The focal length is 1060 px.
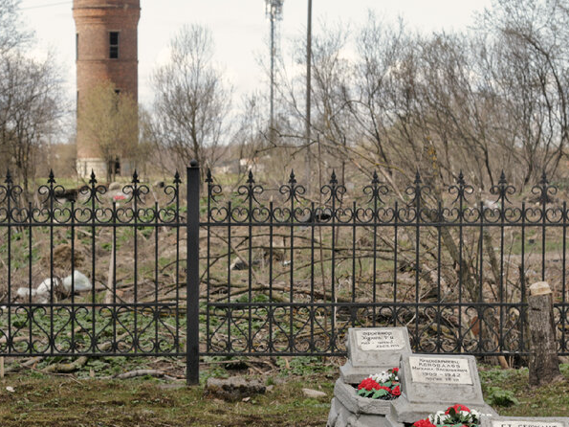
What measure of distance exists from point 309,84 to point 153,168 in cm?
2095

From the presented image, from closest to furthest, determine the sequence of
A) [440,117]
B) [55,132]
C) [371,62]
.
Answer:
[440,117]
[371,62]
[55,132]

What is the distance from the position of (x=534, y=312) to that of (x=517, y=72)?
15923 millimetres

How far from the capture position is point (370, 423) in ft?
24.3

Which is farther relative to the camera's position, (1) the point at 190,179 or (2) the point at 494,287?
(2) the point at 494,287

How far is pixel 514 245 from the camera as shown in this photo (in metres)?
20.4

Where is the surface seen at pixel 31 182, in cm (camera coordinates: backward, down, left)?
(-3601, -103, 852)

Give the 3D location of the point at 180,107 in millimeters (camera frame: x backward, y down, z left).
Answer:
(-41420, -4078, 4028)

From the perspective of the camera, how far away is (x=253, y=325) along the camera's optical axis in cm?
1326

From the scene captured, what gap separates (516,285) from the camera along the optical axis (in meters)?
12.6

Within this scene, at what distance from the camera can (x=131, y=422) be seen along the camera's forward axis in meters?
8.92

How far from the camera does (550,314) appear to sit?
9.86m

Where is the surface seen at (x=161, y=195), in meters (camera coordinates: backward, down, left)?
(-31.41, -0.51, 3.63)

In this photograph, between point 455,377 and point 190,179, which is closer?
point 455,377

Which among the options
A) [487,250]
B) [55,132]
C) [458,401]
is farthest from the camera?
[55,132]

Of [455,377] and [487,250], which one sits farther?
[487,250]

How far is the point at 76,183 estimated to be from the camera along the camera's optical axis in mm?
43604

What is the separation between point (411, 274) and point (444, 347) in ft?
9.27

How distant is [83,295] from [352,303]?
8.03m

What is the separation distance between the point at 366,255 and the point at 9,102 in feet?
65.6

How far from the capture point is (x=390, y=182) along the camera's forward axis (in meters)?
12.5

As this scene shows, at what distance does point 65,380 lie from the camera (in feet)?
35.2

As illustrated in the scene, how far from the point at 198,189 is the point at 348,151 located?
171 inches
